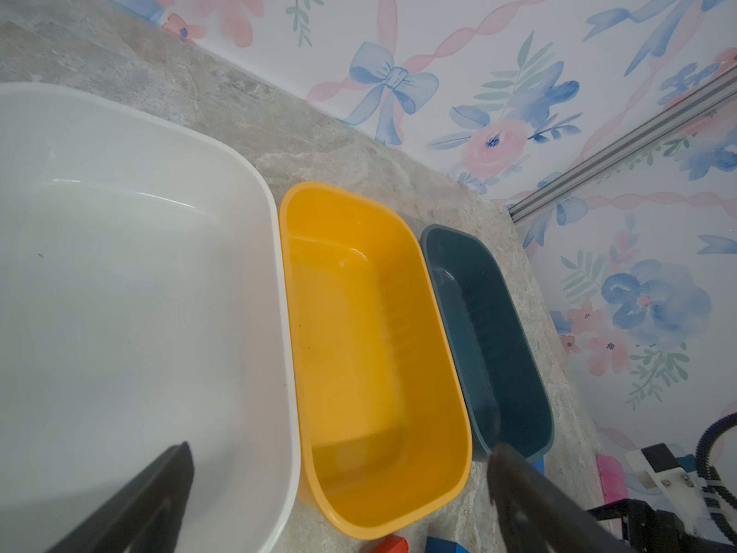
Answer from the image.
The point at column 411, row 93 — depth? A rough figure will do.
~0.48 m

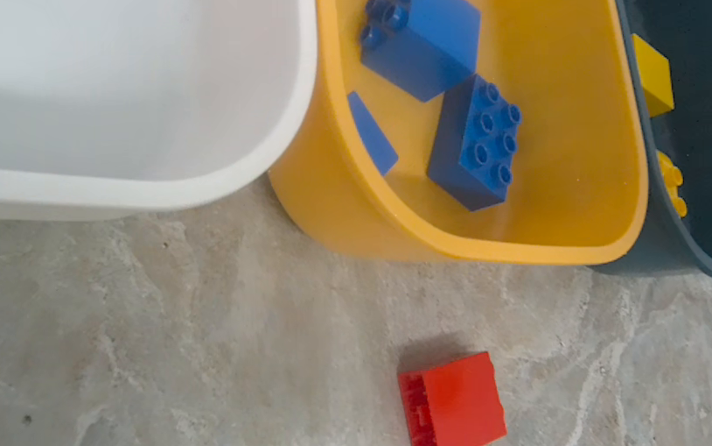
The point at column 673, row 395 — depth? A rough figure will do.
~0.36 m

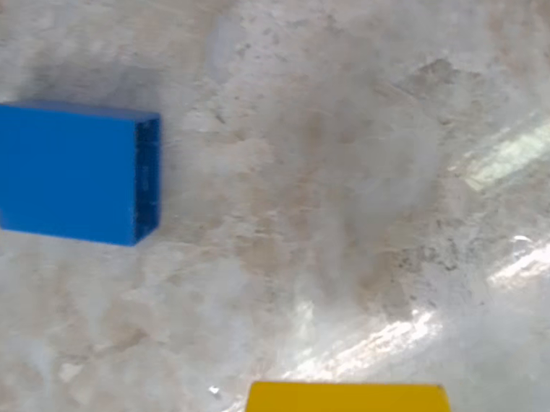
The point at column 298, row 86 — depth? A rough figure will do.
~0.13 m

